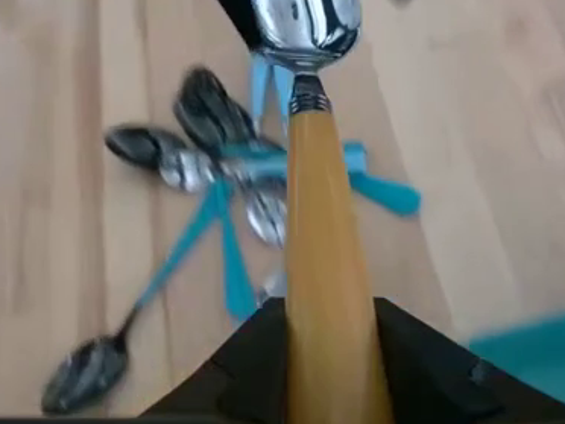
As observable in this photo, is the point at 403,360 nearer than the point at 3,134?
Yes

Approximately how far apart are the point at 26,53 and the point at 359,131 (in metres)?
0.339

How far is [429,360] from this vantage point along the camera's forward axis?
7.3cm

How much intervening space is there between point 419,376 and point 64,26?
0.521m

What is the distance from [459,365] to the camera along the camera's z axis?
0.235ft

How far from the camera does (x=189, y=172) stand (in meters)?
0.378

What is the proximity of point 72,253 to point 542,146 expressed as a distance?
0.358m

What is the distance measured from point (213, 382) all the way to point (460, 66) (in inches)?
14.92

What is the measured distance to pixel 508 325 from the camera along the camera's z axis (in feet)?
1.004

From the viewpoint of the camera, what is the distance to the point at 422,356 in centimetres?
7.5

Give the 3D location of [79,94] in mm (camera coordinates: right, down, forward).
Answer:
(-184, -106, 449)

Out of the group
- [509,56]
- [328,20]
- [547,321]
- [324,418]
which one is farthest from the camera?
[509,56]

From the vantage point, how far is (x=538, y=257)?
0.320 m

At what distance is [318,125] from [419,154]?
257mm

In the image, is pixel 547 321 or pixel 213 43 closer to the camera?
pixel 547 321

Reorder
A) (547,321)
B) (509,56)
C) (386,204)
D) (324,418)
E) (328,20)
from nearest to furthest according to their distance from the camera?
(324,418) < (328,20) < (547,321) < (386,204) < (509,56)

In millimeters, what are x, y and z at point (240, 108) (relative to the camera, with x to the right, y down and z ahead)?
(-33, -80, 388)

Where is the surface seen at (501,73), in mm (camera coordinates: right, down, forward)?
(166, -104, 379)

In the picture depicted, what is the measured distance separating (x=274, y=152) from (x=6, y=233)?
0.231 m

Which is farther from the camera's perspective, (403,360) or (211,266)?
(211,266)

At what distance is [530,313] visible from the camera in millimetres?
307

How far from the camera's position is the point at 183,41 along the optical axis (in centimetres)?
45.1

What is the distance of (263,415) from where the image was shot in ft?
0.194
